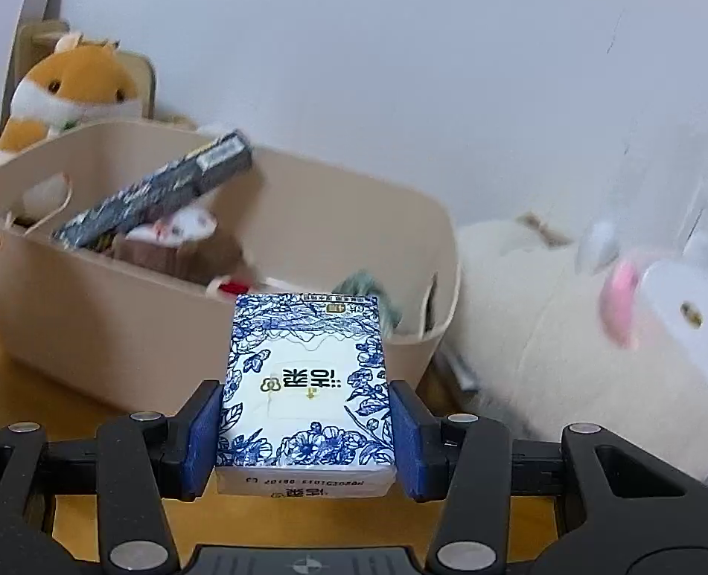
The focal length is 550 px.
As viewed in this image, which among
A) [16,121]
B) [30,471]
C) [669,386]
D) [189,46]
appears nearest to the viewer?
[30,471]

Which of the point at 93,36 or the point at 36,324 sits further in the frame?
the point at 93,36

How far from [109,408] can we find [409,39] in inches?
16.62

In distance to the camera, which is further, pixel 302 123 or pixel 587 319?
pixel 302 123

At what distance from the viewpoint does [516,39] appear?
0.473 m

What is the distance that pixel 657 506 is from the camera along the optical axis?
6.4cm

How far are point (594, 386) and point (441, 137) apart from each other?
331 mm

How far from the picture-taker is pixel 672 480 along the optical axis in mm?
72

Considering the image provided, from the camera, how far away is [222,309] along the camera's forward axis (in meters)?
0.248

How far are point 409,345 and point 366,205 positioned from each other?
0.195m

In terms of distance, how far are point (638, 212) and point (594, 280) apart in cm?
24.2

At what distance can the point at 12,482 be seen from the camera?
0.067 metres

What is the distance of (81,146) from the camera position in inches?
15.49

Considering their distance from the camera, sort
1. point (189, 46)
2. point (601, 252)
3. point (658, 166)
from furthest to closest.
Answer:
1. point (189, 46)
2. point (658, 166)
3. point (601, 252)

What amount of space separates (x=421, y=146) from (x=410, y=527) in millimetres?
375

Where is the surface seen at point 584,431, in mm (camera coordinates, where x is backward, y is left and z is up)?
(-92, -42, -26)

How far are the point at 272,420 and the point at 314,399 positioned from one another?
1.1cm

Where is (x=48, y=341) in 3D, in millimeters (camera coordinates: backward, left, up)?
(-293, 179, -33)

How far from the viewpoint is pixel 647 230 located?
0.511m

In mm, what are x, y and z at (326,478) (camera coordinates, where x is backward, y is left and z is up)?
(-120, 6, -43)

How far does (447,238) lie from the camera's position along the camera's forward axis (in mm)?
369

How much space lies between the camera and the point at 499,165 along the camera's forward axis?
533 mm

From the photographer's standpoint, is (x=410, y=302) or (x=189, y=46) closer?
(x=410, y=302)
